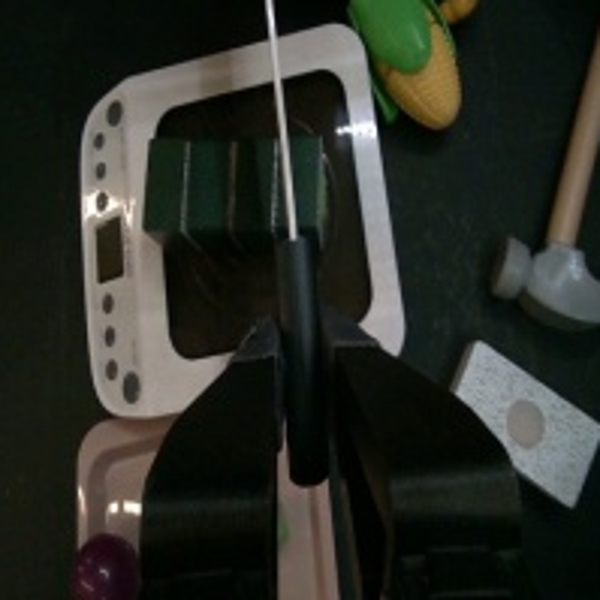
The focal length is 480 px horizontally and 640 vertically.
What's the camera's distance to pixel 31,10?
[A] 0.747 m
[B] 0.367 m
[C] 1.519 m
[B] 0.367 m
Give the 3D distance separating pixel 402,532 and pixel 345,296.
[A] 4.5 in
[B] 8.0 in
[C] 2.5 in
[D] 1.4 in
[B] 8.0 in
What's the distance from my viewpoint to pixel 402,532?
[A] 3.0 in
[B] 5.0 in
[A] 3.0 in
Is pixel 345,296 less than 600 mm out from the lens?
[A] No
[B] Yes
[B] Yes
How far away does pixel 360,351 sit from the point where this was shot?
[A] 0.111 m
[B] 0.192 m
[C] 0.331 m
[A] 0.111 m
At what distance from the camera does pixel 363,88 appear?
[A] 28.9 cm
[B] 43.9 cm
[A] 28.9 cm
